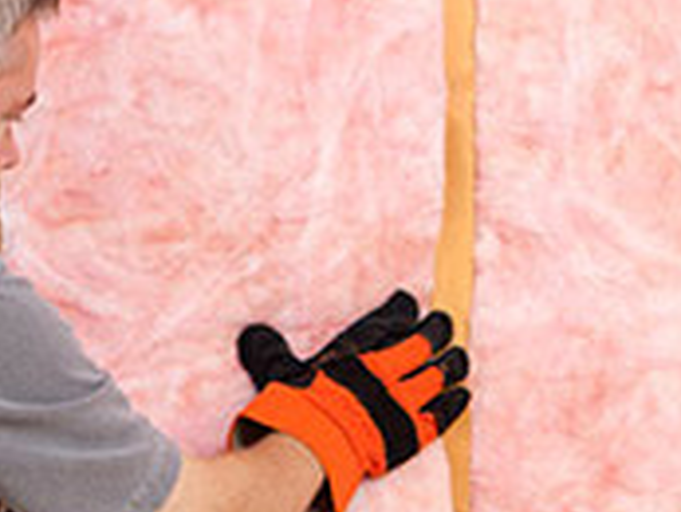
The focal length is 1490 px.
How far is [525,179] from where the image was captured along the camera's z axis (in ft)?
6.20

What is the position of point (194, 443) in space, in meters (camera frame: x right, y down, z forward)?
(-0.18, 0.23, 1.82)

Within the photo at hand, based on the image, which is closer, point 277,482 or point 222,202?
point 277,482

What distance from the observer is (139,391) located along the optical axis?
1.82 meters

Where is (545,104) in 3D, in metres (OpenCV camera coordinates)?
(0.26, -0.19, 1.89)

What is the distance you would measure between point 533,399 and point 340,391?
1.16 ft

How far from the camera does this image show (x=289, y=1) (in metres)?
1.83

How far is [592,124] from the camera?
74.6 inches

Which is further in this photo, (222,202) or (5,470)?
(222,202)

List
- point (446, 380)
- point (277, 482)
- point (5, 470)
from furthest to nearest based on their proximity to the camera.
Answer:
point (446, 380), point (277, 482), point (5, 470)

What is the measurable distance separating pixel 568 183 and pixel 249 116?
0.41m

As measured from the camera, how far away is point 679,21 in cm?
190

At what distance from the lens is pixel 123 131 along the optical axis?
1816 mm

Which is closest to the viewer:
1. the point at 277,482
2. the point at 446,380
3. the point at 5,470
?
the point at 5,470

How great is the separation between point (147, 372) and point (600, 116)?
0.65 m

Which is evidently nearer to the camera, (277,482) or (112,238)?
(277,482)

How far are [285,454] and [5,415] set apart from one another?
0.38m

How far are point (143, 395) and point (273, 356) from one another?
175 mm

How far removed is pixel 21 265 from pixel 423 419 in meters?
0.52

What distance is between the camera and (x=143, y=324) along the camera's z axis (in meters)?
1.83

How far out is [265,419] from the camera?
1602 millimetres

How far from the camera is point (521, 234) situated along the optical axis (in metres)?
1.89

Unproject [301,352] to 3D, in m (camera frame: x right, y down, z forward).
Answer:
(-0.05, 0.12, 1.83)
